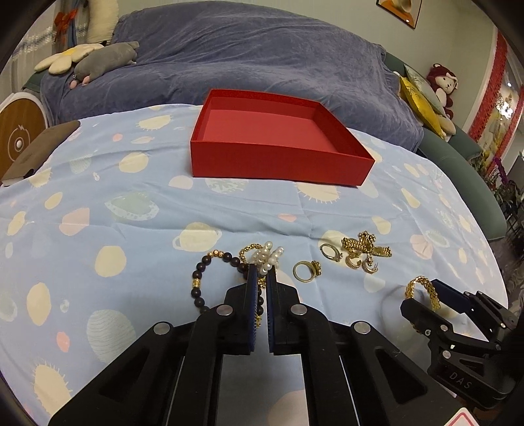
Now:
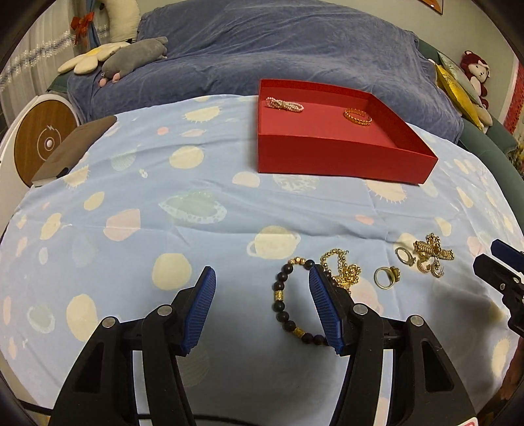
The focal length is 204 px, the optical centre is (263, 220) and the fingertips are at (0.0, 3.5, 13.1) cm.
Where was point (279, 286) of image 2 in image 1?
[197, 275]
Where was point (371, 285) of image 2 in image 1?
[289, 277]
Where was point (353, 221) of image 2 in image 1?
[275, 218]
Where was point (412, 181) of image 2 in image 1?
[348, 183]
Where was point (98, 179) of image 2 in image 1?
[58, 181]
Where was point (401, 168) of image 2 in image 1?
[337, 171]
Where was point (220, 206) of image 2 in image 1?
[154, 205]
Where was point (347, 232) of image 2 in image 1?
[268, 228]
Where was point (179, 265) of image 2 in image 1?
[116, 256]
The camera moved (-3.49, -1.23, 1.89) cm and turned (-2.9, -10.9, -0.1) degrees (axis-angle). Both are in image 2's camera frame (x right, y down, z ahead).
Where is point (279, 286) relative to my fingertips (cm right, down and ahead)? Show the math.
Match in image 1: (197, 275)
Lens distortion: too large to triangulate
Depth ≈ 14.4 cm
Right of the camera ≈ 1.2 cm
Down from the camera ≈ 4.9 cm
From the fingertips = (right, down, depth) - fingertips = (1.2, 4.9, 14.4) - (0.0, 3.5, 13.1) = (1.2, 1.4, 1.3) cm
Between the fingers? maybe
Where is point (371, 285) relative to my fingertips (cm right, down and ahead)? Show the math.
Match in image 1: (289, 277)
Lens distortion: too large to triangulate
Depth ≈ 14.6 cm
Right of the camera ≈ 9.0 cm
Down from the camera ≈ 5.4 cm
From the fingertips = (right, down, depth) - fingertips = (9.0, 5.4, 14.6) - (0.0, 3.5, 13.1) = (9.0, 1.9, 1.5) cm
Between the fingers? no
